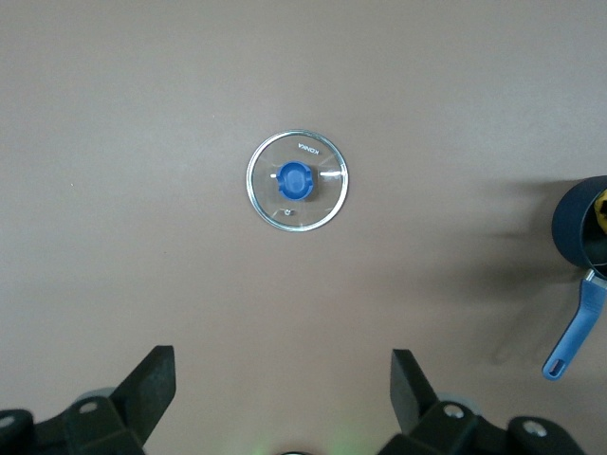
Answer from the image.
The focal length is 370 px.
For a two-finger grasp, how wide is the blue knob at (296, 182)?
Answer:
5.3 cm
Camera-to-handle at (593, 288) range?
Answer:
55.2 cm
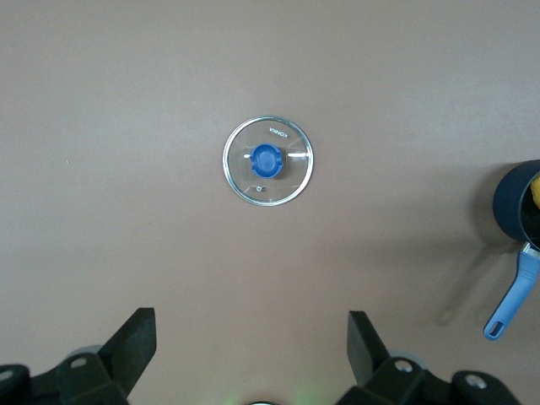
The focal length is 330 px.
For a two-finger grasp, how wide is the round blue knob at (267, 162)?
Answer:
5.6 cm
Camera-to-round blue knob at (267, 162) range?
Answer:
57.9 cm
